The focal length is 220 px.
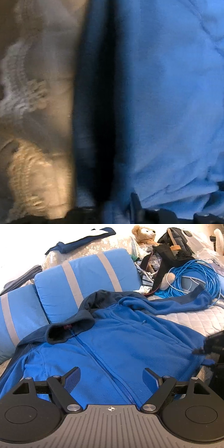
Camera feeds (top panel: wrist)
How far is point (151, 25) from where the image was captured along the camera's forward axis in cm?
16.9

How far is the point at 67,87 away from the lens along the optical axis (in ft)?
0.501

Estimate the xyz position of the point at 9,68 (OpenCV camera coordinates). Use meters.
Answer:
(-0.076, -0.035, 0.154)

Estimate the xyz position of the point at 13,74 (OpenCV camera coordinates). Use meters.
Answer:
(-0.072, -0.029, 0.153)

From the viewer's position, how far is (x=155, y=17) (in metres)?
0.172

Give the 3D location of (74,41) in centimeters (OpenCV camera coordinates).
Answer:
(-2.6, -5.0, 15.2)

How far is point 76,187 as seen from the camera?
0.507 feet

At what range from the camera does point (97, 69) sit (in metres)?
0.154

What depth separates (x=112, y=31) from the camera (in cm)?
15.3

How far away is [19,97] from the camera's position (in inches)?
6.01

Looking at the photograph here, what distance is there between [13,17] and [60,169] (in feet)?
0.423

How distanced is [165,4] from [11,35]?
13.1 cm

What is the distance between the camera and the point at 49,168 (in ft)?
0.496

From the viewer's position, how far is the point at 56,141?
5.96 inches

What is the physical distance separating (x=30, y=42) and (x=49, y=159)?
86 mm

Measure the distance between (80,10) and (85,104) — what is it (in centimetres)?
6.8

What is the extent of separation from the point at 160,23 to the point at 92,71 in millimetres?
74

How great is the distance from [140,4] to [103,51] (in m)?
0.049
